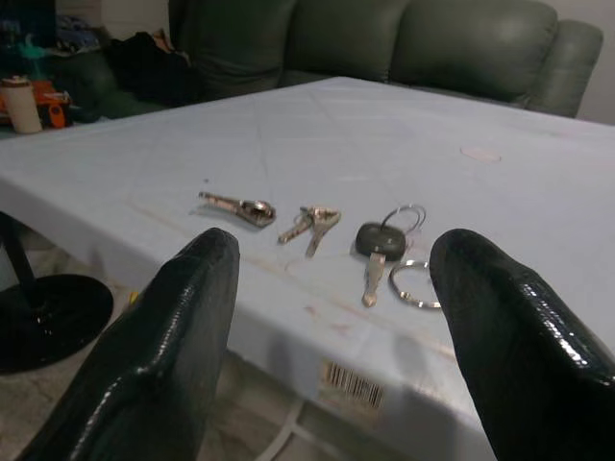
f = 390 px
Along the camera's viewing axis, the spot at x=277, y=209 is 12.1 inches out.
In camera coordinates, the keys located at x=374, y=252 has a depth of 10.3 inches.
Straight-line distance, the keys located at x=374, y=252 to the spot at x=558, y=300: 7.6 inches.
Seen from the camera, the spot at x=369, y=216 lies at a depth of 12.3 inches.
